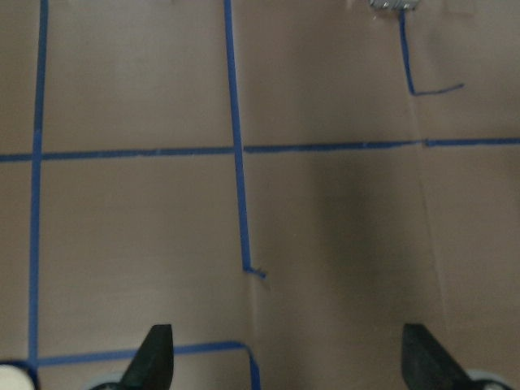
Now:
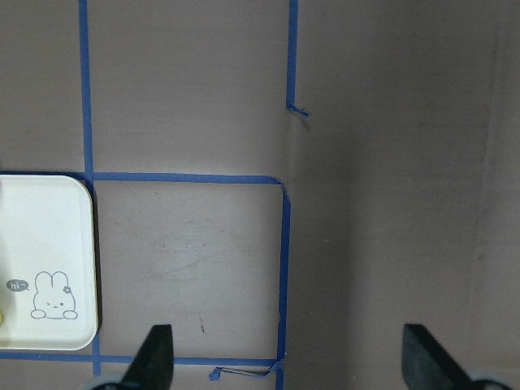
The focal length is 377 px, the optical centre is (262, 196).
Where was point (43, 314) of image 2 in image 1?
out of view
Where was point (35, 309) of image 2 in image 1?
out of view
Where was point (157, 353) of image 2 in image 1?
on the gripper
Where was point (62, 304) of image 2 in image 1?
out of view
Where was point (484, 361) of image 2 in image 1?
out of view
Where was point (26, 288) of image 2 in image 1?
out of view
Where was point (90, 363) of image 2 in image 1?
out of view
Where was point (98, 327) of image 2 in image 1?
out of view
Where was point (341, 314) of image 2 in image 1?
out of view
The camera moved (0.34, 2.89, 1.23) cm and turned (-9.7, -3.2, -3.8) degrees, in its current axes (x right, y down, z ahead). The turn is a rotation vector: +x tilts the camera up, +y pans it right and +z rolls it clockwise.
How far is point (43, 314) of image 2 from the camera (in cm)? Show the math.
Same point in image 1: out of view, so can't triangulate
Depth by eye ≈ 48.1 cm
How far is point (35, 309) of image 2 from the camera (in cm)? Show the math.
Same point in image 1: out of view, so can't triangulate
Depth by eye ≈ 48.0 cm
